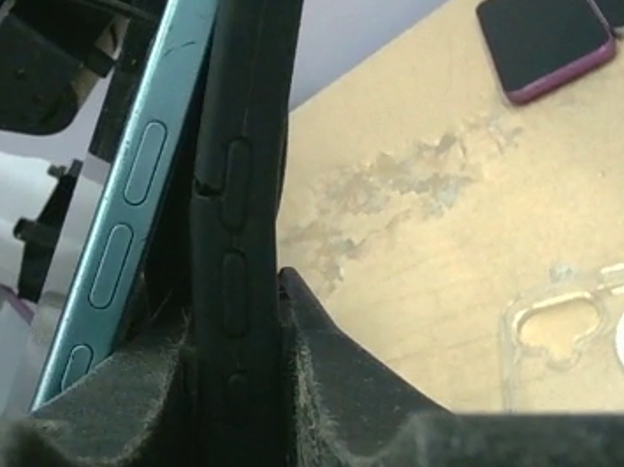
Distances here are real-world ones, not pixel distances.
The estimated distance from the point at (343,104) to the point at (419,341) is 0.28 metres.
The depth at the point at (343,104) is 0.64 metres.
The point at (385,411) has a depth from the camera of 0.08 metres.
